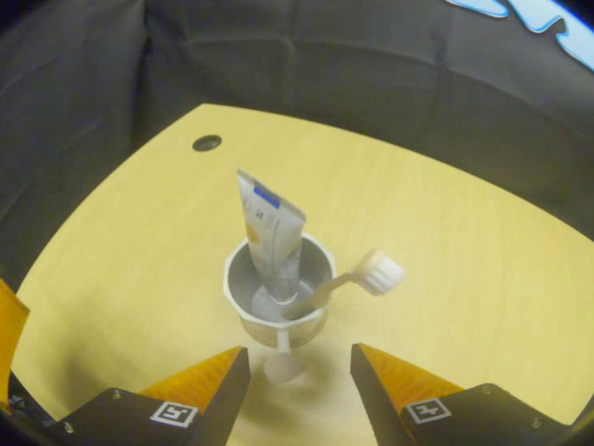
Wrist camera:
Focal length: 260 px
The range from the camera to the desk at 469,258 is 12.6 in.
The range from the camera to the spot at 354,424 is 7.7 in.
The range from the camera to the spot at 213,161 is 18.9 in.
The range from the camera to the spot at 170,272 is 13.0 in.
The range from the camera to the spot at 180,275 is 12.9 in.
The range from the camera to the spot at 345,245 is 13.8 in.
